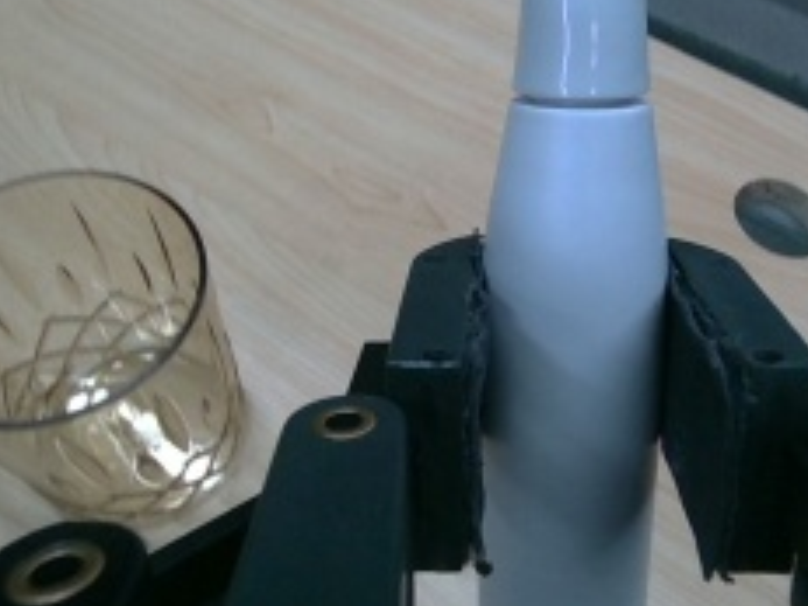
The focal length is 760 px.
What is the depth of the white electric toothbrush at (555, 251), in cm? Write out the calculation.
Physical size: about 2.2 cm
Edges: (487, 251), (666, 253)
Apparent size = sqrt((666 - 487)^2 + (253 - 251)^2) = 179 px
Distance = focal length * physical size / apparent size = 760 * 2.2 / 179 = 9.3 cm
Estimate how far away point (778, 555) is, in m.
0.077
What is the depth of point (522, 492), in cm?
9.6
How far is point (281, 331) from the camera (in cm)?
30.7
